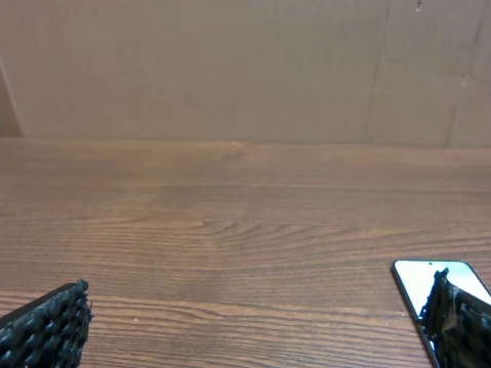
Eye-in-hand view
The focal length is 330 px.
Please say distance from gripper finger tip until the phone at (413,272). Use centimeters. 28.3 centimeters
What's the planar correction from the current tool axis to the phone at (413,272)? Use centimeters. right by 16.2 centimeters, down by 14.6 centimeters
